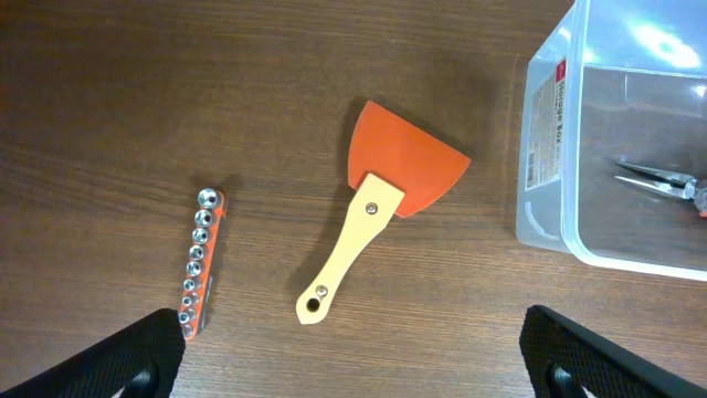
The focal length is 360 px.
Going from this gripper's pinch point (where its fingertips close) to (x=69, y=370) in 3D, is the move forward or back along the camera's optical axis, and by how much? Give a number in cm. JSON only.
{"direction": "back", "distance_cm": 3.2}

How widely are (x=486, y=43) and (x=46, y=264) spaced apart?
0.425 m

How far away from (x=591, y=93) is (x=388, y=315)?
0.850ft

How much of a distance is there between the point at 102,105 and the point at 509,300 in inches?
15.33

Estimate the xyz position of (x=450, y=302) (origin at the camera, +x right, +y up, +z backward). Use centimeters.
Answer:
(7.8, -8.3, -29.1)

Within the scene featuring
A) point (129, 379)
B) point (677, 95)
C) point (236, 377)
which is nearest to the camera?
point (129, 379)

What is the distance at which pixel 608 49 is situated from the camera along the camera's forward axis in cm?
29.2

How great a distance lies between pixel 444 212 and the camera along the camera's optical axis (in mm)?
300

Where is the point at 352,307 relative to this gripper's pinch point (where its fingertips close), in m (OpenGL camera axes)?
(0.000, -0.054, -0.197)

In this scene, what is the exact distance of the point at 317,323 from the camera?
29.1 cm

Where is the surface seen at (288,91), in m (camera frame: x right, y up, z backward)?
(-0.057, 0.095, -0.315)

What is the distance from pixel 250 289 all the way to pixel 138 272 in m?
0.096

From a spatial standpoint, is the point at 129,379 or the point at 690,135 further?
the point at 690,135

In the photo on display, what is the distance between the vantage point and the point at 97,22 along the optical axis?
12.88 inches

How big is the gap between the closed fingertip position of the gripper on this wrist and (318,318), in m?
0.194

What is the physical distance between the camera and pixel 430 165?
29.1 centimetres

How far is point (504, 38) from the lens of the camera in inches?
12.52

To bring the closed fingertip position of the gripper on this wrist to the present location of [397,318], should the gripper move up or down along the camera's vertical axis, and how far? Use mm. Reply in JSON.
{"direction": "down", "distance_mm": 63}

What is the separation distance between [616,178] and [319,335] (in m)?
0.281

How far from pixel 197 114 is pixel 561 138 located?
11.18 inches

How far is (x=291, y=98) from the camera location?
31.4 centimetres

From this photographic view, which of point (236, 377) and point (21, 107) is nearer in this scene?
point (236, 377)

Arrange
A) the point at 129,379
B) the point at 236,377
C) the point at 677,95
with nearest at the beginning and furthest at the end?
the point at 129,379, the point at 236,377, the point at 677,95

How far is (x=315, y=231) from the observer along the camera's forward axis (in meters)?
0.300

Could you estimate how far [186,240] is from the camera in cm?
30.1

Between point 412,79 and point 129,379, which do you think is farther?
point 412,79

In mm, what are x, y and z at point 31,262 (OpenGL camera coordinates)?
(-274, -53, -301)
